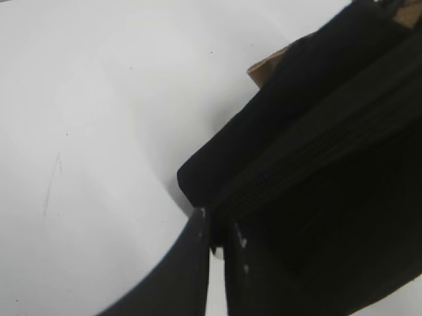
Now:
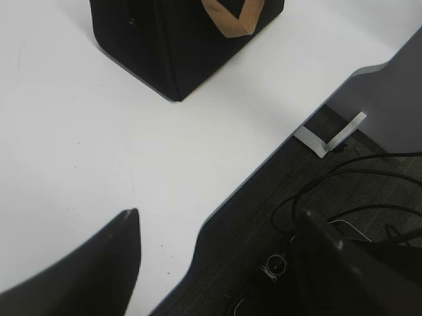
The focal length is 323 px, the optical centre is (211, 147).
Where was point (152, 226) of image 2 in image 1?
out of view
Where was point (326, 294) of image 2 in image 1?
on the gripper
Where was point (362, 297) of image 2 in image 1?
on the gripper
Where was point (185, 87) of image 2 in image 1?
out of view
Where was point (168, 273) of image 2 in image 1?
out of view
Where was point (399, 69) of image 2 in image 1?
out of view
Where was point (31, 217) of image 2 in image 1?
out of view
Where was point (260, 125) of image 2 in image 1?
out of view
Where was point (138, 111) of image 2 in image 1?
out of view
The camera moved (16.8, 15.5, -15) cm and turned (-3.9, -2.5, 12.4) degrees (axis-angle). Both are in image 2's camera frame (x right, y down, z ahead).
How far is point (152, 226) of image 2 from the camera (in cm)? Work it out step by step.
In image 1: out of view, so can't triangulate
Estimated depth ≈ 30.9 cm
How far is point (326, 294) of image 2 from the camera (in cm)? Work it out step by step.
In image 1: it moves with the camera, so can't triangulate
Estimated depth ≈ 9.1 cm
